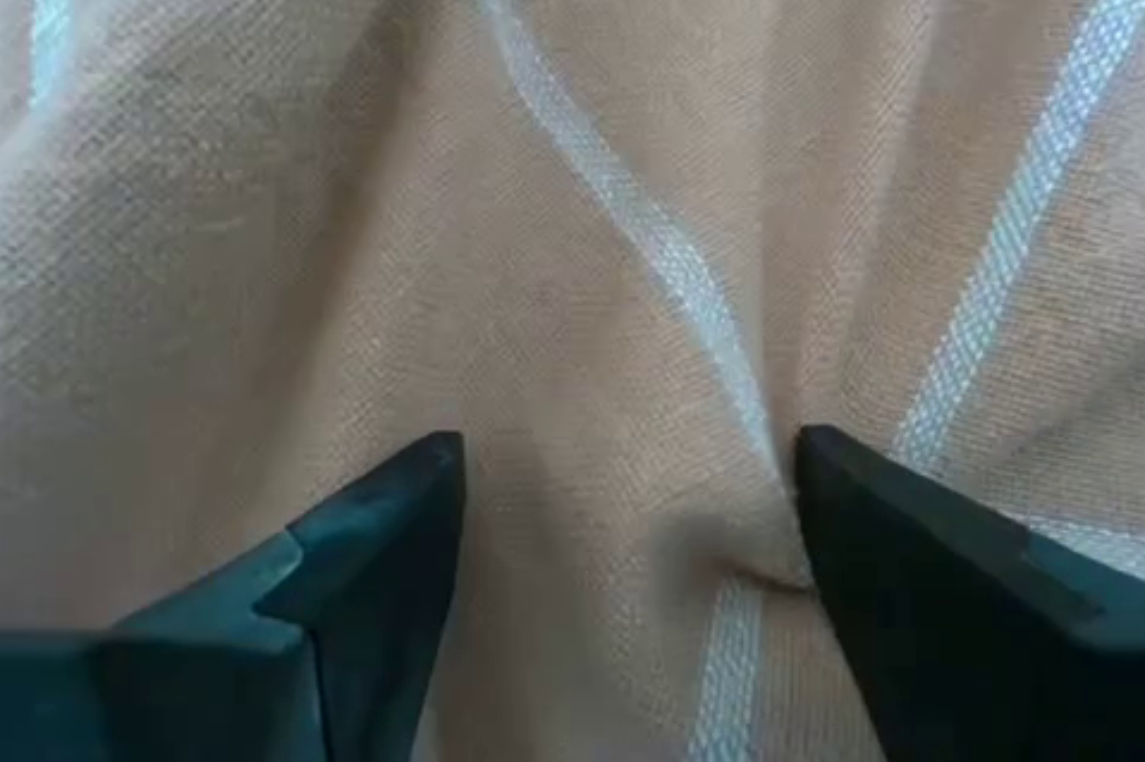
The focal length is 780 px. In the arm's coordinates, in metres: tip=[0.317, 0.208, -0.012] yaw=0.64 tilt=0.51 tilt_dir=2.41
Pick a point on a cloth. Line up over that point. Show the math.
Cloth: at (622, 187)
Going straight down, the gripper lands at: (647, 464)
Error right in the picture ≈ -0.004 m
Error up in the picture ≈ 0.040 m
Picture right, in the arm's axes = (cos(yaw), sin(yaw)) = (cos(0.64), sin(0.64)) = (0.802, 0.597)
Picture up, in the arm's axes = (-sin(yaw), cos(yaw)) = (-0.597, 0.802)
Move = error right × picture right + error up × picture up = -0.004 × (0.802, 0.597) + 0.040 × (-0.597, 0.802) = (-0.027, 0.030) m
Target = tip + move = (0.317, 0.208) + (-0.027, 0.030) = (0.290, 0.238) m
Distance to move = √((-0.027)² + 0.030²) = 0.040 m
Lined up to begin with (within 0.02 m)? 0.040 ≥ 0.02, so no
